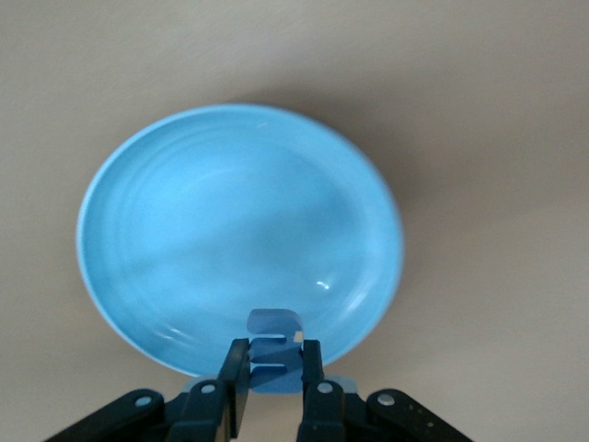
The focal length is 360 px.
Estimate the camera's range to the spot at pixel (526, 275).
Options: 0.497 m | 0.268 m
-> 0.268 m
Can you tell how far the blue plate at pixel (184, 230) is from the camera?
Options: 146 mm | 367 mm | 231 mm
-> 231 mm
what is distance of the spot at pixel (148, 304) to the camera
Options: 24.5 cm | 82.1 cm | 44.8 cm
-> 24.5 cm
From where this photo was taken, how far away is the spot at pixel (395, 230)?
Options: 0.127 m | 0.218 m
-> 0.218 m
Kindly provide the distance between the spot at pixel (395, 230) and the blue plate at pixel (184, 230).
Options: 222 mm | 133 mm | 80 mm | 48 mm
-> 133 mm
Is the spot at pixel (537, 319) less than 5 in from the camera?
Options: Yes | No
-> No
